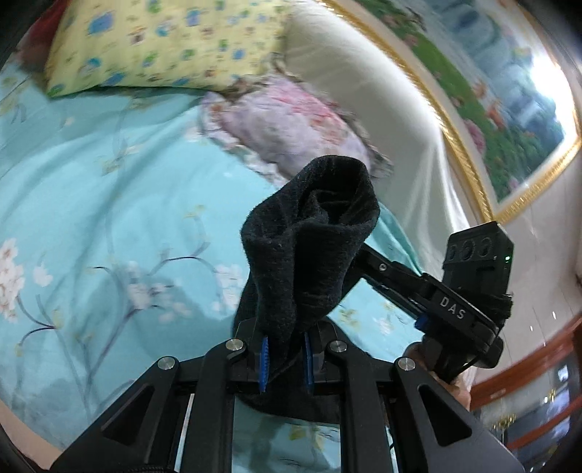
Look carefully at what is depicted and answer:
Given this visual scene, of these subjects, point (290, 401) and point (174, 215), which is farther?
point (174, 215)

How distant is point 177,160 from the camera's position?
0.278m

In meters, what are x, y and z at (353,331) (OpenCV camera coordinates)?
(0.124, 0.159, 0.377)

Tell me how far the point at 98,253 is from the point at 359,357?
0.718 ft

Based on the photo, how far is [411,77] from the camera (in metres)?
0.526

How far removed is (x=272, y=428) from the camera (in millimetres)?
181

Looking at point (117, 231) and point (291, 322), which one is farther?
point (117, 231)

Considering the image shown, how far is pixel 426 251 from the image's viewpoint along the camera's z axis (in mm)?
743

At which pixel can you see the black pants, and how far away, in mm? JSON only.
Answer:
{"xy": [309, 250], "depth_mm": 76}

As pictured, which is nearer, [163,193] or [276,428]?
[276,428]

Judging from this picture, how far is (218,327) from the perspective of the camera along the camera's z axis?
0.702ft

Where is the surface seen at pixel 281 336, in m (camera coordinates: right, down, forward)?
(-0.002, 0.037, 0.086)

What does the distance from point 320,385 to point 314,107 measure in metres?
0.537

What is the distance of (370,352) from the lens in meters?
0.378

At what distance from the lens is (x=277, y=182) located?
435 mm

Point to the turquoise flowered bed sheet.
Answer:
(91, 203)

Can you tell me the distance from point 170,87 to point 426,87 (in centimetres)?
80.3

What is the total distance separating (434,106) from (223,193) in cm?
80.5

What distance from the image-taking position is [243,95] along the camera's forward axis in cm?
40.5

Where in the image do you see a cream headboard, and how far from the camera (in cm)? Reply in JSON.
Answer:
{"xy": [364, 90], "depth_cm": 45.0}
